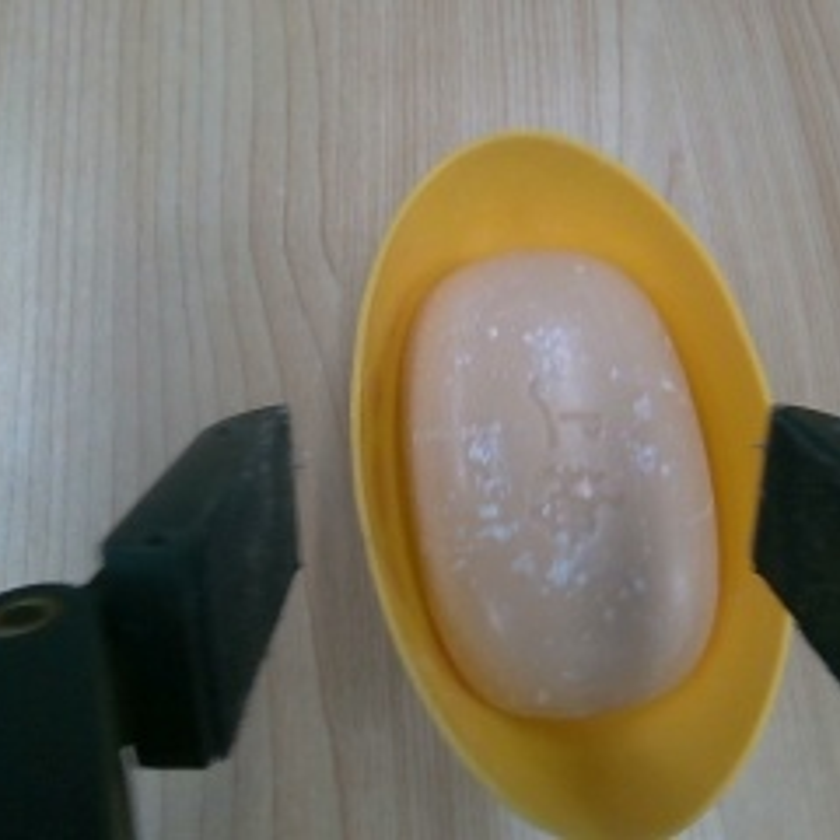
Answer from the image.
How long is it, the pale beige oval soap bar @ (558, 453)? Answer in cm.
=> That's around 9 cm.
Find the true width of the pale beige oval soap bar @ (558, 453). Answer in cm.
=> 5 cm
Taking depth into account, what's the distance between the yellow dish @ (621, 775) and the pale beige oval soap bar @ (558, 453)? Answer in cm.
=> About 6 cm apart.
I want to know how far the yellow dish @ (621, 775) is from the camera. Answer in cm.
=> 13 cm.
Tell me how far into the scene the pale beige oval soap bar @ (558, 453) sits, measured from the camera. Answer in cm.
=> Its depth is about 14 cm.
